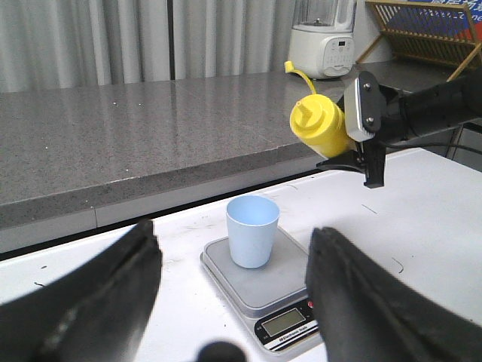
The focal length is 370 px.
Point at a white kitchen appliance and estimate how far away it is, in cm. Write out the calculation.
Pixel: (321, 47)
Endpoints: (291, 38), (352, 40)
Size in pixels = √((352 − 291)² + (40 − 38)²) = 61 px
Actual size ≈ 21.8 cm
Distance from the camera = focal length × actual size ÷ size in pixels = 370 × 21.8 ÷ 61 = 132.2 cm
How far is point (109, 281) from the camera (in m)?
0.075
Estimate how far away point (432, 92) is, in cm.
42.6
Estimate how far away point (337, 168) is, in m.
0.517
